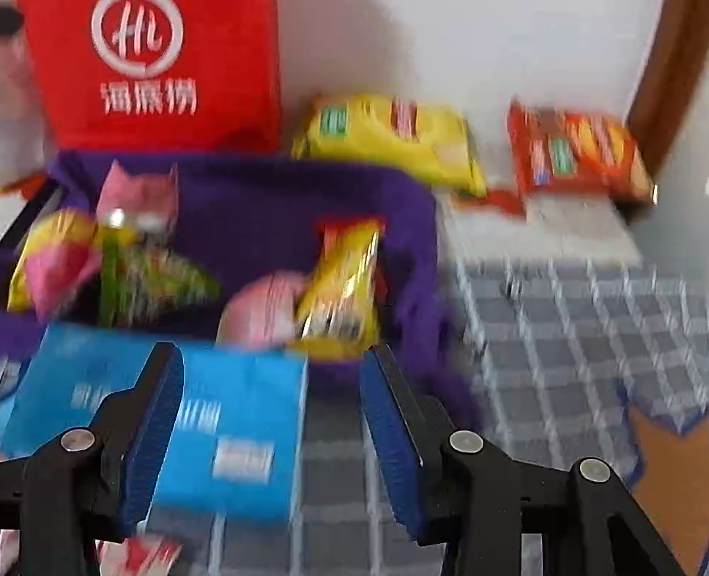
Looking through the camera, the yellow pack at x=388, y=137 is about 41.3 cm away.
The purple fabric bin at x=264, y=196 lies at roughly 38.5 cm from the camera.
Of the checked cloth at x=557, y=328 and the orange pack at x=578, y=152, the shallower in depth is the checked cloth.
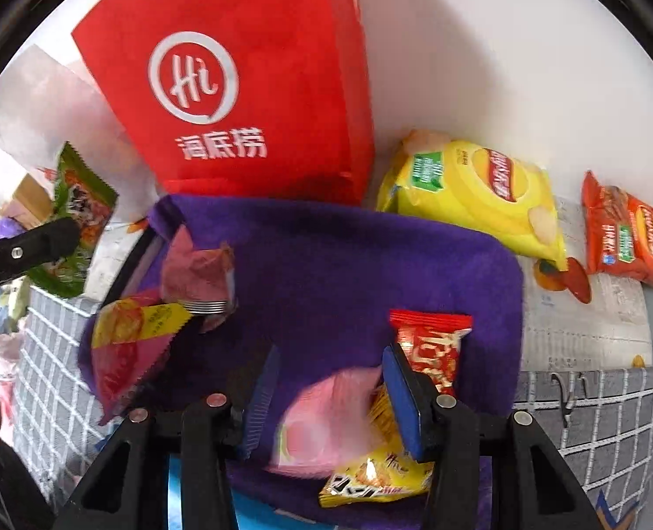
Looking through the camera, the yellow packet at x=377, y=477 is about 9.4 cm away.
The purple cloth at x=325, y=263 lies at roughly 21.5 cm from the camera.
Of the red packet at x=434, y=350 and the spot at pixel x=270, y=152, the shallower in depth is the red packet at x=434, y=350.
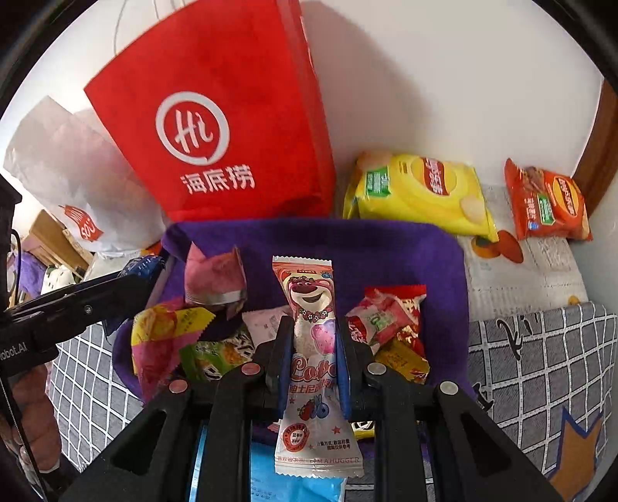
Looking through the camera, the spot at pixel x=219, y=321 is about 19.7 cm away.
The yellow chip bag at x=421, y=193 lies at roughly 23.5 cm from the camera.
Of the yellow-pink packet at x=162, y=340 and the pink pouch at x=214, y=278, the shallower in depth is the yellow-pink packet.
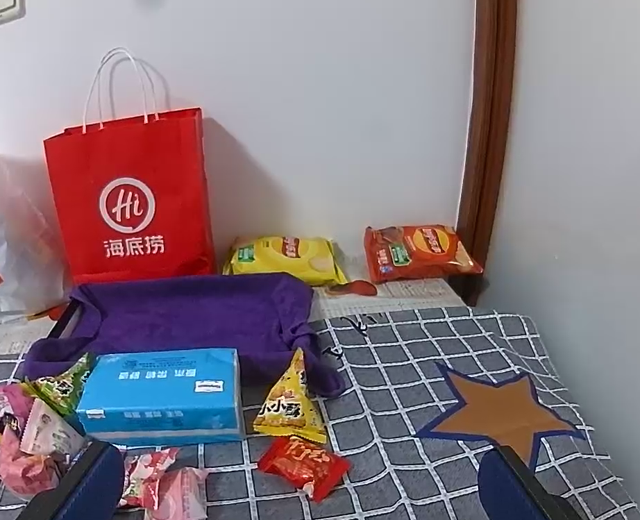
Looking through the camera, the spot at pixel x=160, y=309 is about 58.7 cm away.
The spot at pixel x=308, y=450 lies at roughly 34.7 cm from the camera.
Of the spot at pixel x=194, y=68 and the red packet at x=303, y=464, the shallower in depth is the red packet at x=303, y=464.
